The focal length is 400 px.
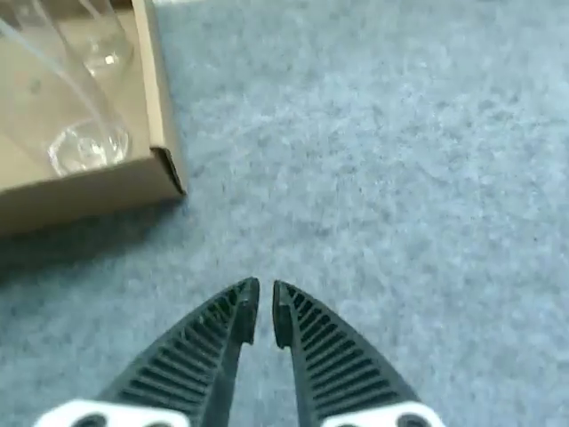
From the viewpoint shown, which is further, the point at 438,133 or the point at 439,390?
the point at 438,133

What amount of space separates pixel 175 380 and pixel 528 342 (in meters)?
0.136

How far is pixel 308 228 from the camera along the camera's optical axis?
176 millimetres

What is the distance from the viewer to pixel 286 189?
0.185 metres

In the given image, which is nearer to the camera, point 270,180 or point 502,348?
point 502,348

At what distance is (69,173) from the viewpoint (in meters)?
0.146

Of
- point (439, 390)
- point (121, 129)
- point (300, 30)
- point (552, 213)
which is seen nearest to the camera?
point (439, 390)

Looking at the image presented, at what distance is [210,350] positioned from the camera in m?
0.096

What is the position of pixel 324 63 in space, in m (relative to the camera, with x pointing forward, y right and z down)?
(0.221, 0.016, -0.083)

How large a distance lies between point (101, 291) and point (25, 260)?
0.038 m

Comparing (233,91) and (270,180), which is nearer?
(270,180)

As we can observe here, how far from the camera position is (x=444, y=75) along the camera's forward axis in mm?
216

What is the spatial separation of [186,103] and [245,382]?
0.139 meters

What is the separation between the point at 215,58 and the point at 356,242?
13.2 centimetres

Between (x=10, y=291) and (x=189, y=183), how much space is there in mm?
85

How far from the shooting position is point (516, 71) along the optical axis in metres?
0.216

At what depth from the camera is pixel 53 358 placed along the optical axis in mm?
154

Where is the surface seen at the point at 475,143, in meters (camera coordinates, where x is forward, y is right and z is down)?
(0.195, 0.088, -0.034)

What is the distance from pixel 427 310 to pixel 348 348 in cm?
7.5

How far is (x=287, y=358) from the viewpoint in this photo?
0.153 m

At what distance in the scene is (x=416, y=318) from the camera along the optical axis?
159mm

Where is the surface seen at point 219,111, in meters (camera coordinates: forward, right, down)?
(0.206, -0.039, -0.053)

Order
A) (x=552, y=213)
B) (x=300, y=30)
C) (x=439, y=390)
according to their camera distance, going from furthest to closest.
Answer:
(x=300, y=30) > (x=552, y=213) > (x=439, y=390)
